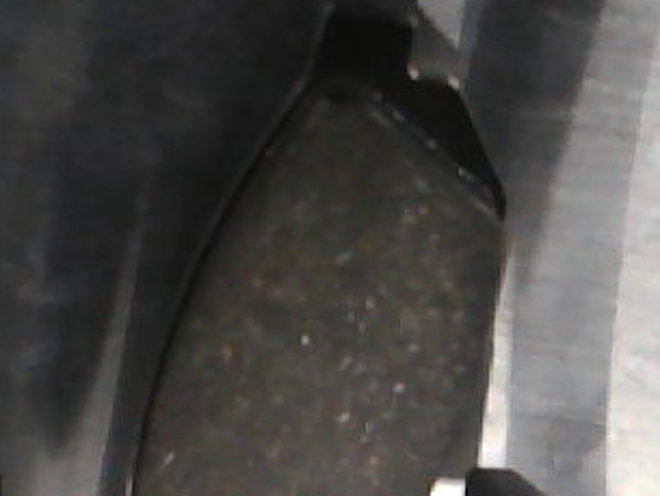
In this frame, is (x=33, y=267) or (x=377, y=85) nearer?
(x=377, y=85)

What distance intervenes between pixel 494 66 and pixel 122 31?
0.045 meters

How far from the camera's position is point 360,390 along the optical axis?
0.127 metres

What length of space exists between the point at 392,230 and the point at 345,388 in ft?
0.066

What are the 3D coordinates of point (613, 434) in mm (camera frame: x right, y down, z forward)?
(38, 25, 149)

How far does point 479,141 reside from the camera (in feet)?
0.407

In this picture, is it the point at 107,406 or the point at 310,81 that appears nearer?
the point at 310,81

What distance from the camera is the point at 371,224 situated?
0.397 ft

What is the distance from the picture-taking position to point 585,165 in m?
0.135

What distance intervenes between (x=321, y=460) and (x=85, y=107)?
0.173 ft

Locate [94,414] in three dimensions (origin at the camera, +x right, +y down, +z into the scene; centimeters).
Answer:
(-3.3, 2.4, 14.8)

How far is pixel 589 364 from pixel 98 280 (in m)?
0.066

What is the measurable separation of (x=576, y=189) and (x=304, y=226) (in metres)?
0.037

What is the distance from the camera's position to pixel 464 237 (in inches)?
4.80

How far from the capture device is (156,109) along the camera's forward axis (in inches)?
5.26

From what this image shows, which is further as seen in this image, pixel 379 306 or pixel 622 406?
pixel 622 406

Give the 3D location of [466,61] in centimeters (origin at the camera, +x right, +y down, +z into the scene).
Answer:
(1.6, -2.2, 13.0)

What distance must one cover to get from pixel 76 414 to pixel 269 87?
5.4 centimetres

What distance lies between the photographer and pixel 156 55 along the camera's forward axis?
131 mm

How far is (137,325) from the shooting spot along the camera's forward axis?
0.144 meters

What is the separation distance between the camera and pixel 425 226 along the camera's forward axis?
12.1 centimetres
